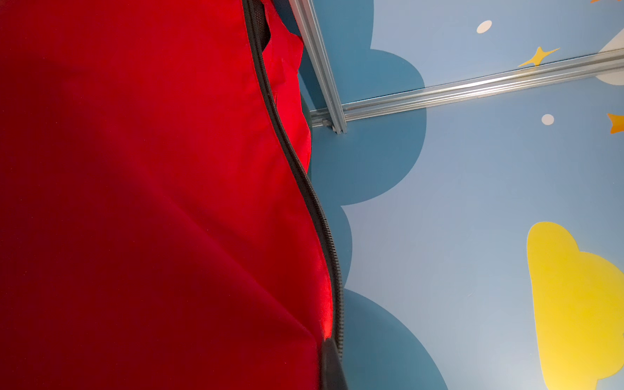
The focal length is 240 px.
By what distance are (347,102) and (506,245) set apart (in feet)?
1.702

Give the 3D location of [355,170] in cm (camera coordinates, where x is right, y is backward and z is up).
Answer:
(12.3, -67.6, 6.0)

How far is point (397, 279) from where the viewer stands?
58.6 centimetres

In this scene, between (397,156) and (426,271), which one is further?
(397,156)

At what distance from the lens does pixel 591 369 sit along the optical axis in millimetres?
440

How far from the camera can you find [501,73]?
57.0 centimetres

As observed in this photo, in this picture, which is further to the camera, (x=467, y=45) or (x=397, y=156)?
(x=397, y=156)

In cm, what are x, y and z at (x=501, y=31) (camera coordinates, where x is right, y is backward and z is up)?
(37.2, -48.0, 29.8)

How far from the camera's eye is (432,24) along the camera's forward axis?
474 millimetres

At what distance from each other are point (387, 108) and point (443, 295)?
47.3 centimetres

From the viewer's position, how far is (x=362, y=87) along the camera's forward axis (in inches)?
25.16

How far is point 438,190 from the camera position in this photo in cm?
59.2

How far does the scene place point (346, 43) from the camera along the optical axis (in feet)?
1.700

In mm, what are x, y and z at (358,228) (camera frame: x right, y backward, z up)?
(128, -641, -90)

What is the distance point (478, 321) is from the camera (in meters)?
0.516

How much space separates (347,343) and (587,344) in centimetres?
49.6

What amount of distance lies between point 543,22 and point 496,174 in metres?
0.276

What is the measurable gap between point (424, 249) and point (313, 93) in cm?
46.6

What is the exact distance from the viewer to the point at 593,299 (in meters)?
0.461

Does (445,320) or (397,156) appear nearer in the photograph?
(445,320)

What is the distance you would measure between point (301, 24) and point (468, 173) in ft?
1.596
